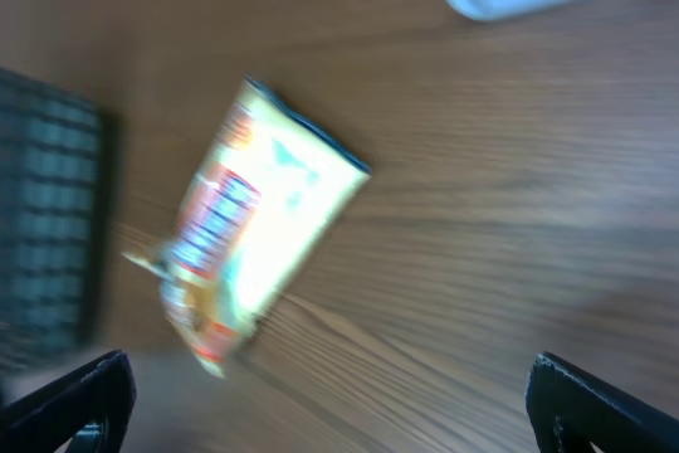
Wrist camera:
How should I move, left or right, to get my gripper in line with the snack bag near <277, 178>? left
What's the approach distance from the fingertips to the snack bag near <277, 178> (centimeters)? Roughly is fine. 23 centimeters
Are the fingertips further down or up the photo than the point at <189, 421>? up
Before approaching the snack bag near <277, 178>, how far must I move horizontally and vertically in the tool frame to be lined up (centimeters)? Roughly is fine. left by 4 centimeters, down by 3 centimeters
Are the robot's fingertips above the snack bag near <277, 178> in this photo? no
